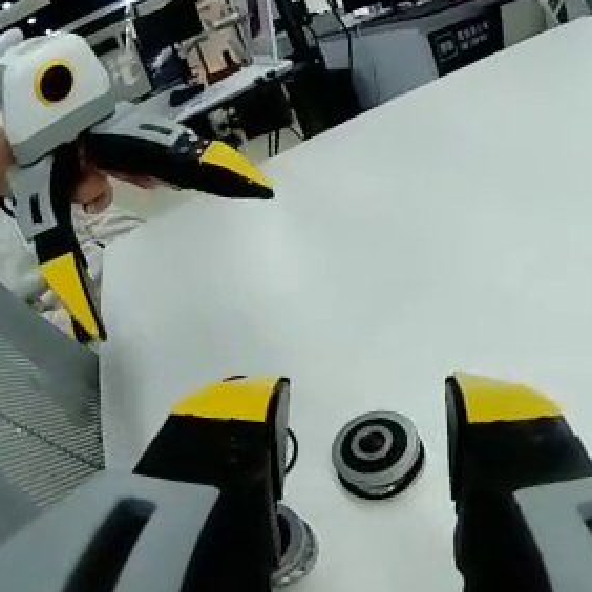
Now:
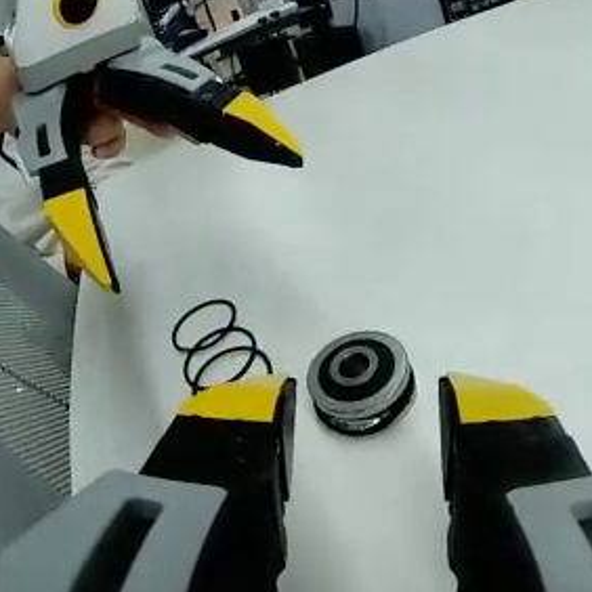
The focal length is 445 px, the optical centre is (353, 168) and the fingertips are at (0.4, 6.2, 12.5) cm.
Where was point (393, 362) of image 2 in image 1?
[405, 437]
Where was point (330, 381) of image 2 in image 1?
[352, 455]
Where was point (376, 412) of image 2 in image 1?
[392, 481]
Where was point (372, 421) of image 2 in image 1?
[389, 488]
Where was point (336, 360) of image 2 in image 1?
[357, 437]
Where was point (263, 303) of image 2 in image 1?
[268, 355]
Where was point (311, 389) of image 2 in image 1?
[334, 460]
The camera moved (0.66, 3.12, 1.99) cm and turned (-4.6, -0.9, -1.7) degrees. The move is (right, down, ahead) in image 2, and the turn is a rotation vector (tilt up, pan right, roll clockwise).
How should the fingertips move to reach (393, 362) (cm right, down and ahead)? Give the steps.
Match in image 1: (405, 437)
Lens distortion: too large to triangulate
Estimated depth ≈ 16.3 cm
Right of the camera ≈ 1.6 cm
Down from the camera ≈ 7.6 cm
From the fingertips = (right, down, depth) - fingertips = (1.6, 7.6, 16.3) - (0.4, 6.2, 12.5) = (1.2, 1.4, 3.8) cm
Between the fingers? no
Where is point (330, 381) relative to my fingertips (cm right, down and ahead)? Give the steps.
Match in image 1: (352, 455)
Lens distortion: too large to triangulate
Estimated depth ≈ 16.2 cm
Right of the camera ≈ -0.9 cm
Down from the camera ≈ 8.4 cm
From the fingertips = (right, down, depth) - fingertips = (-0.9, 8.4, 16.2) - (0.4, 6.2, 12.5) = (-1.3, 2.2, 3.7) cm
Between the fingers? no
